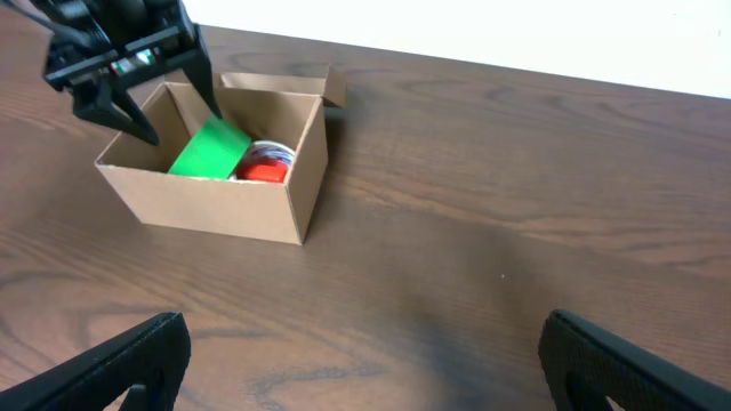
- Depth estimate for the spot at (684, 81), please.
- Approximately 56.9 cm
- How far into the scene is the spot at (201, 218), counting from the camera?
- Approximately 39.4 cm
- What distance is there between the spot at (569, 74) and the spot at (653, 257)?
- Approximately 35.1 cm
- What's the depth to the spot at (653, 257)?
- Approximately 39.0 cm
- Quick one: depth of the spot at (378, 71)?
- Approximately 62.1 cm
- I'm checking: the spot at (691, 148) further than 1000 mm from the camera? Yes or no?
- No
